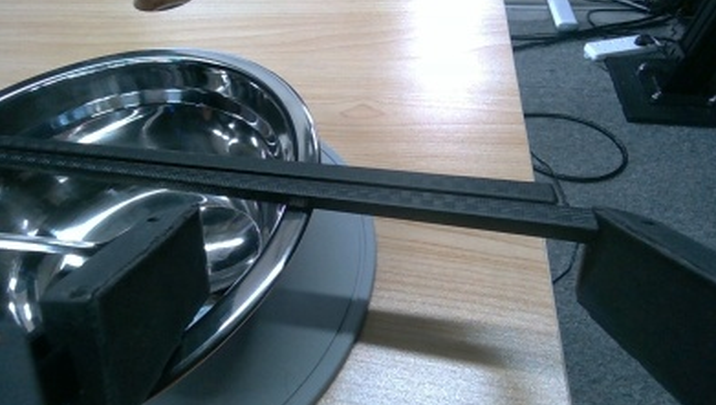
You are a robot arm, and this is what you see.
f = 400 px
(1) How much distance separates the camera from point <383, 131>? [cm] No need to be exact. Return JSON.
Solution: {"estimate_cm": 19}
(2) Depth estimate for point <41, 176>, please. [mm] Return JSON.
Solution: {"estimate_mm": 148}
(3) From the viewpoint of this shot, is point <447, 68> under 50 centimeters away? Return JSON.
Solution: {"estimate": true}
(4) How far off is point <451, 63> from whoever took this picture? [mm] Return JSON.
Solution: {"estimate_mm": 223}
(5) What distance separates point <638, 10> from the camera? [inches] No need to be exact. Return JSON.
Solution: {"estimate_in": 56}
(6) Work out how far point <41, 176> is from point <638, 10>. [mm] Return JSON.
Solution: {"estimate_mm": 1827}
